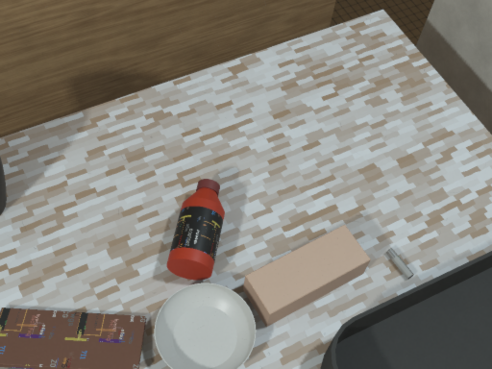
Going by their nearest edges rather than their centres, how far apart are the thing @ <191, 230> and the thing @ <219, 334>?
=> Around 13 mm
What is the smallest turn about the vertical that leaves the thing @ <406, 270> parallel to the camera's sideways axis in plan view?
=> Around 57 degrees
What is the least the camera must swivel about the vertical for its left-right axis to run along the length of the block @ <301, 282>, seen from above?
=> Around 31 degrees
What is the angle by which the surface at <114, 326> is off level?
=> Around 12 degrees
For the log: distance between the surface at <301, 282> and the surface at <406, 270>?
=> Around 151 mm
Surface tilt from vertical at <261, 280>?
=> Around 90 degrees
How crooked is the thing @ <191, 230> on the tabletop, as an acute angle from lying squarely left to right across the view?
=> Around 81 degrees
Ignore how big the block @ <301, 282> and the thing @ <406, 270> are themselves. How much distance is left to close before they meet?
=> Around 43 mm
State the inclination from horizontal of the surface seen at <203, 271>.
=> Around 90 degrees
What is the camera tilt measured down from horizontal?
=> Around 57 degrees
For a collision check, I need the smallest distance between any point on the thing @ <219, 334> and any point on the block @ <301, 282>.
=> Around 13 mm
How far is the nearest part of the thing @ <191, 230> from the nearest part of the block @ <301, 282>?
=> Around 40 mm
